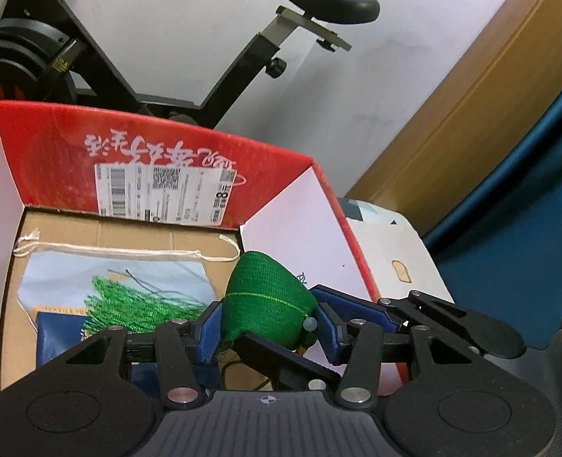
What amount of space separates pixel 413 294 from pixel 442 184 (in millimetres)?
543

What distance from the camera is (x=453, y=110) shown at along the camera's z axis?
0.435 metres

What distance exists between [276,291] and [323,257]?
11.3cm

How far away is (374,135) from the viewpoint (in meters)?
0.607

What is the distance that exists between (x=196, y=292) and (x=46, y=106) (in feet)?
0.647

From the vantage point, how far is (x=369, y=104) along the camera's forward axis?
629 millimetres

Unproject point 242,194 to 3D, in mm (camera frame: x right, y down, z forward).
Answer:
(-38, -34, 287)

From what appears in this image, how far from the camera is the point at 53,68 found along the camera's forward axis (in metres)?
0.406

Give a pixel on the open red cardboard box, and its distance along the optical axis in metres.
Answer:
(59, 152), 0.182 metres

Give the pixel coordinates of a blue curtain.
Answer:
(530, 230)

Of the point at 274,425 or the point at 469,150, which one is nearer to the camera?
the point at 274,425

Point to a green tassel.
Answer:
(133, 305)

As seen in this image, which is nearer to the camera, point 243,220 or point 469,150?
point 243,220

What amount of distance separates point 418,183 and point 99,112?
0.592 m

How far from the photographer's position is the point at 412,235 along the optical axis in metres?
0.585

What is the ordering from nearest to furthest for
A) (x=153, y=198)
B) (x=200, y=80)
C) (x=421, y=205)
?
(x=153, y=198), (x=421, y=205), (x=200, y=80)

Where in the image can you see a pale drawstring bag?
(78,273)

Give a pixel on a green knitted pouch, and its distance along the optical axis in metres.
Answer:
[265,301], 0.136 metres

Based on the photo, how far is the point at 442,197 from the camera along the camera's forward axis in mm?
651

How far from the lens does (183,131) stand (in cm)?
21.5

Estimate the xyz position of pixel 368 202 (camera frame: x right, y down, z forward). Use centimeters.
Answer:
(18.3, -5.5, 59.7)

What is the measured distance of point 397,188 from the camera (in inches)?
22.90
